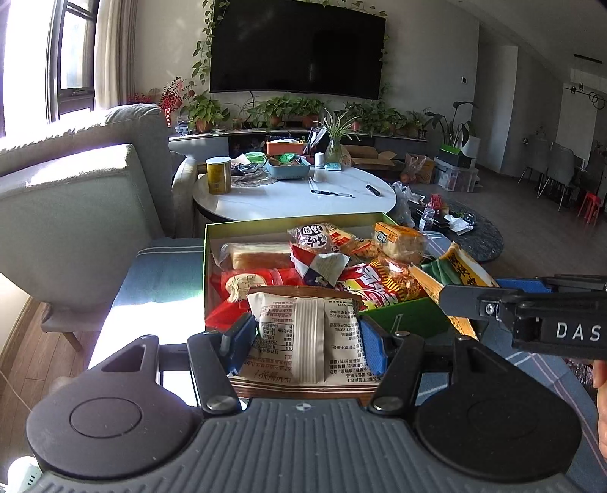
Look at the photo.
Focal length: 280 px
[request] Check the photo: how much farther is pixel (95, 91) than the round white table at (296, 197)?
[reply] about 19.0 inches
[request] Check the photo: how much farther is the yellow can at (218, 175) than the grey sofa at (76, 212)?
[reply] about 19.6 inches
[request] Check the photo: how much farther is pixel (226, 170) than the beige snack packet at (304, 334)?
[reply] about 29.7 inches
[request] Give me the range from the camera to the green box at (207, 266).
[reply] about 11.9 inches
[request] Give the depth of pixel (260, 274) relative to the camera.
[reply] about 11.1 inches
